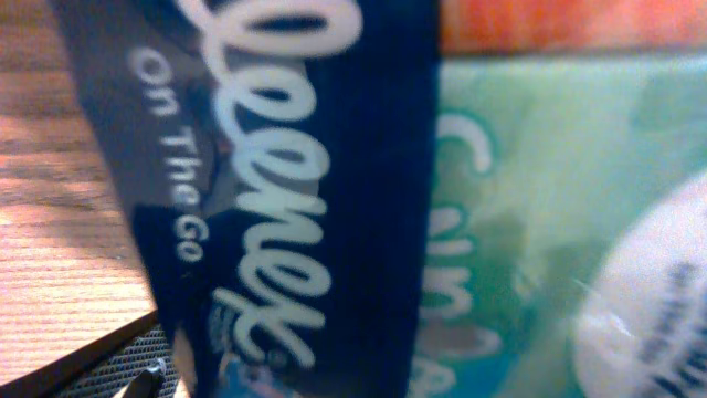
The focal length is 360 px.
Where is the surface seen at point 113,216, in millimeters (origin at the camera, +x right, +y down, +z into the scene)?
(-66, 5, 97)

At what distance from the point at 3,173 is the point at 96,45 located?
47mm

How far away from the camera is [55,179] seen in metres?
0.092

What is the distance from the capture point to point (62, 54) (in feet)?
0.259

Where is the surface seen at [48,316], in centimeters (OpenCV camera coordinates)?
(-9.7, 3.7, 11.1)

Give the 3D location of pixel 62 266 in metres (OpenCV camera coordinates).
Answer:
(-0.086, 0.020, 0.104)

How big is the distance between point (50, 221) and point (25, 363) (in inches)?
2.32

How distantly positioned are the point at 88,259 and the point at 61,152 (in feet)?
0.107

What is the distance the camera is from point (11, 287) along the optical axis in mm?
106

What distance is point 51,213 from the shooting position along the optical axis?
0.318 ft

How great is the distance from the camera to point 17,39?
78mm

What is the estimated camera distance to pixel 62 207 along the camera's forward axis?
9.6 cm

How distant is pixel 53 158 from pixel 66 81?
0.070 ft

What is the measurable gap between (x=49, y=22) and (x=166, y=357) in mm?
76

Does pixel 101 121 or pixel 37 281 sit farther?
pixel 37 281

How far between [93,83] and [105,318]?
74mm

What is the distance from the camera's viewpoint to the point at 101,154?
8.9cm

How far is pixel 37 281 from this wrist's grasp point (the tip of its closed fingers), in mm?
95

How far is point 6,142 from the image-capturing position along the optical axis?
0.088 meters

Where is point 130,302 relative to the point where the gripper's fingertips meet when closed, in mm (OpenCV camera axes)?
(-68, -2, 13)

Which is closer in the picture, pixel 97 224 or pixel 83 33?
pixel 83 33

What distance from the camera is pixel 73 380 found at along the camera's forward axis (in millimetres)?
61
